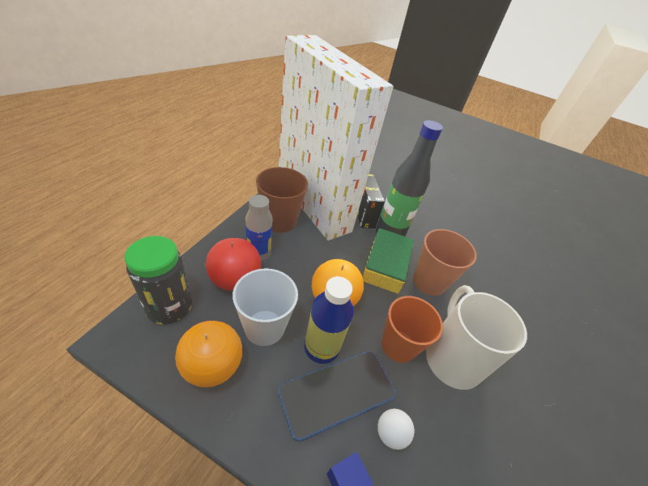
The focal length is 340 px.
How far from the camera would you say the surface at (x=253, y=175) is? Reply in plain English. I'd say 206.1 cm.
I need the depth offset of the box near (x=370, y=204) relative to the bottle near (x=329, y=321), please. Reply in plain English. Close to 23.6 cm.
Please report the distance between the lens and the surface at (x=388, y=130). Reply in plain English. About 98.7 cm.
distance camera the phone near (x=334, y=394)
Reply in plain English. It's 43.3 cm away.
Camera-to-surface at (x=326, y=158) range? Reply in plain English. 55.3 cm or so.
